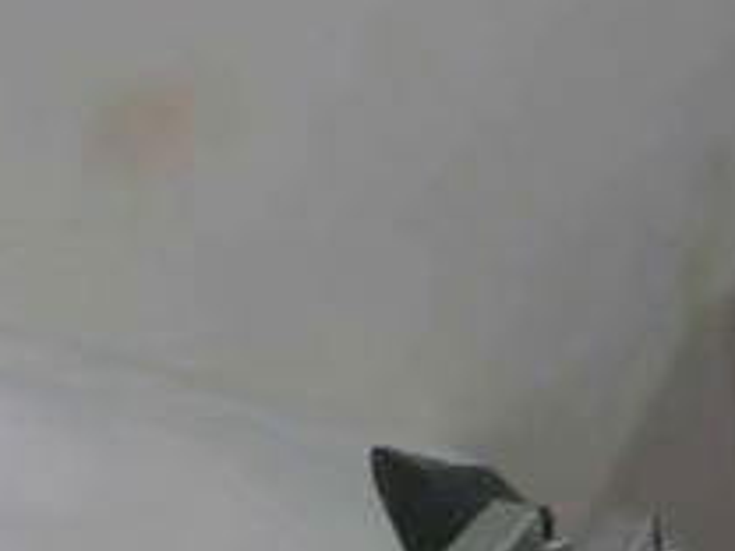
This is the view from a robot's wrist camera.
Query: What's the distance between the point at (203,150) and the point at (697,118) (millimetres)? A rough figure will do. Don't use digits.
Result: three hundred thirteen millimetres
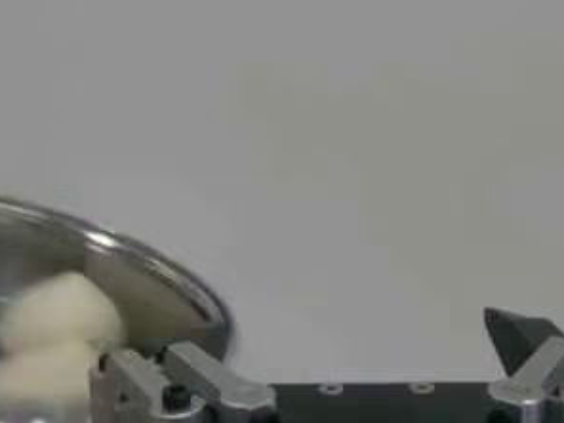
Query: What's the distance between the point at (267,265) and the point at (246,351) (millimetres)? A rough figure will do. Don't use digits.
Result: eighty-six millimetres
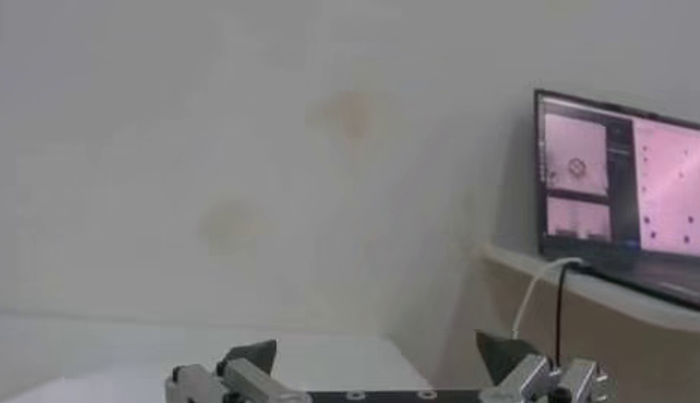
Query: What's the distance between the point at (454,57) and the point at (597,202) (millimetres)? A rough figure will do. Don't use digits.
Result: three hundred three millimetres
